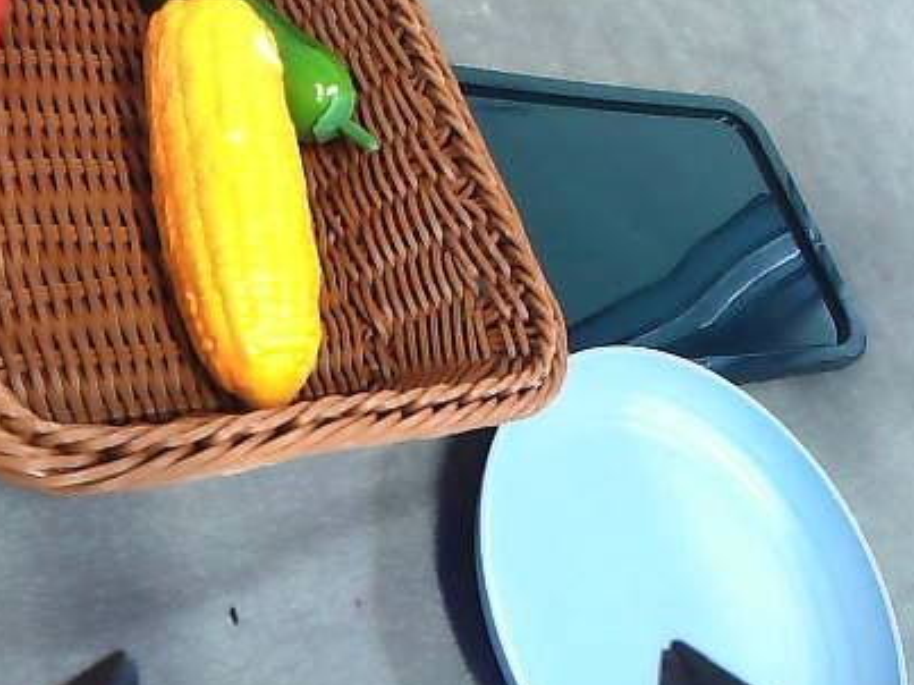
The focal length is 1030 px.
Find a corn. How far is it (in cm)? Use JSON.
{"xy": [232, 205], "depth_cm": 30.1}
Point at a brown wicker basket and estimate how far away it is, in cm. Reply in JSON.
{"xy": [51, 357], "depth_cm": 30.1}
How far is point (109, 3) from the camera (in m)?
0.372
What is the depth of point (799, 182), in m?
0.596
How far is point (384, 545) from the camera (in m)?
0.345
